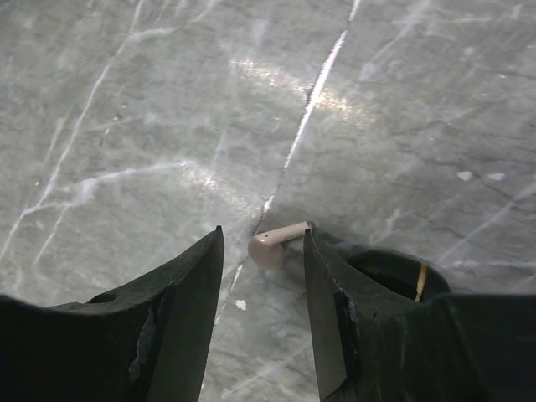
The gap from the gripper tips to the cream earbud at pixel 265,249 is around 0.007 m.
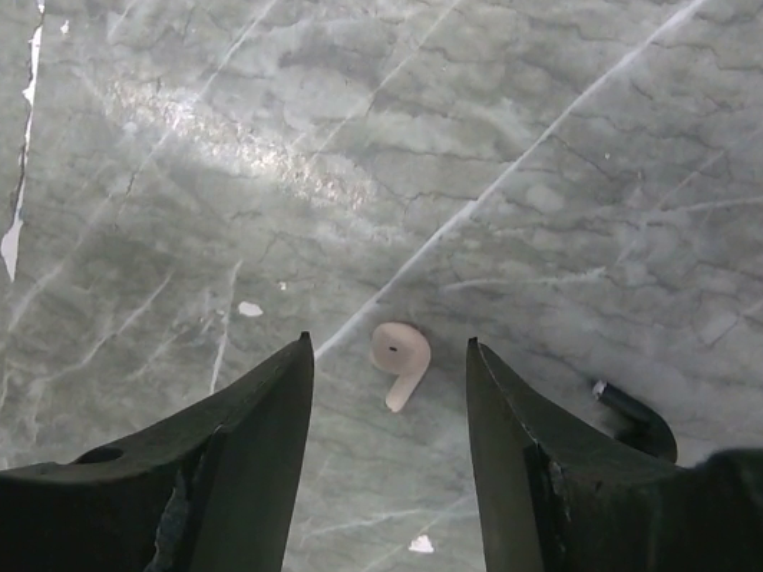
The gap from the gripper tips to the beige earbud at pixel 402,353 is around 0.029 m.
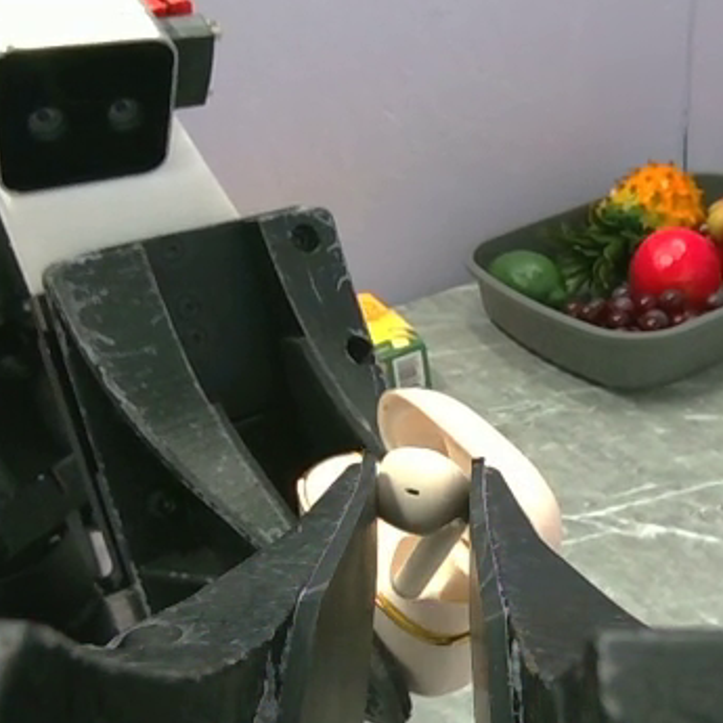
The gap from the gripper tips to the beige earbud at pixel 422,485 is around 0.008 m.
